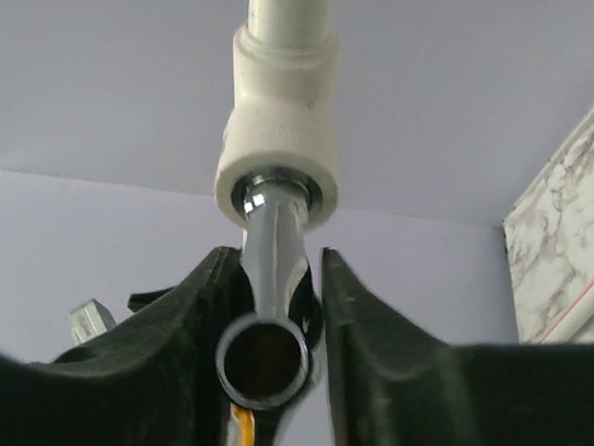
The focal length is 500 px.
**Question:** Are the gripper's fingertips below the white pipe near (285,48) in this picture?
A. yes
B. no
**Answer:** A

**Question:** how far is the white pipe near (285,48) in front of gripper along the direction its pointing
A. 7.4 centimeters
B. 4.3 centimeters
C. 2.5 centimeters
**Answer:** B

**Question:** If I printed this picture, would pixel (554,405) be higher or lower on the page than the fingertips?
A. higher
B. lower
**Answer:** B

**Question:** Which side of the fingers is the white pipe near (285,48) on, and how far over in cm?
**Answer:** right 0.2 centimeters

